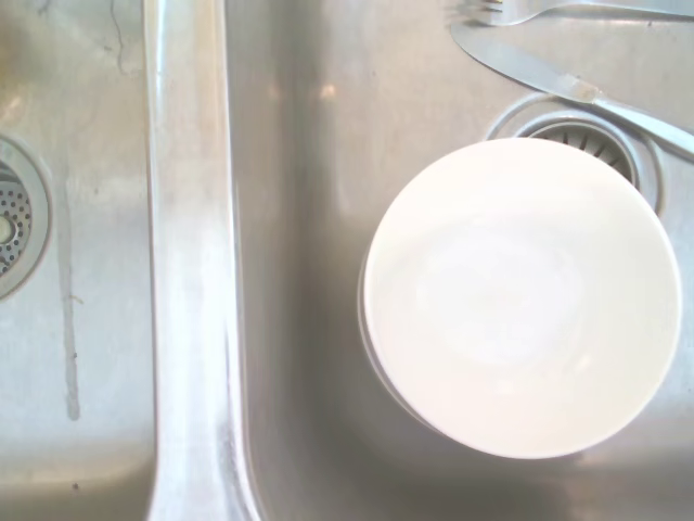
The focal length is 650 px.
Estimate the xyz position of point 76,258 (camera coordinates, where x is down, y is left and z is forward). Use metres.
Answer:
(-0.004, 0.191, 0.447)

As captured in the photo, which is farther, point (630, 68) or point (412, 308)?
point (630, 68)

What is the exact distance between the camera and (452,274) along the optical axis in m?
0.351

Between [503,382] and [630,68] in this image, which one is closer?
[503,382]

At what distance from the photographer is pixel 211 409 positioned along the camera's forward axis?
23.4cm

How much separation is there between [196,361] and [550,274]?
20.2cm

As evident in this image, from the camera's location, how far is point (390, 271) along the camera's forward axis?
13.30 inches

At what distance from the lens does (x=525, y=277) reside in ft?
1.157

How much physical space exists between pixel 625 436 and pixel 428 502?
0.140 m

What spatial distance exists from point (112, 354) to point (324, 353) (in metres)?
0.144

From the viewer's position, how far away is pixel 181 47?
0.783 ft

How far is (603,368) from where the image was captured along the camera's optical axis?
1.113 ft

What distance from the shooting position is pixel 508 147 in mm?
333

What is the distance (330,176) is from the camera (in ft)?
1.472

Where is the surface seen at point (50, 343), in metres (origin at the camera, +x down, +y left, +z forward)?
(0.054, 0.207, 0.444)

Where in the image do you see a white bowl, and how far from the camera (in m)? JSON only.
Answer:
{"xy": [519, 296], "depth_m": 0.353}

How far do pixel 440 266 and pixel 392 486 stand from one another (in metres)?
0.164

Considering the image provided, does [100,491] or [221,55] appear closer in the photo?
[221,55]
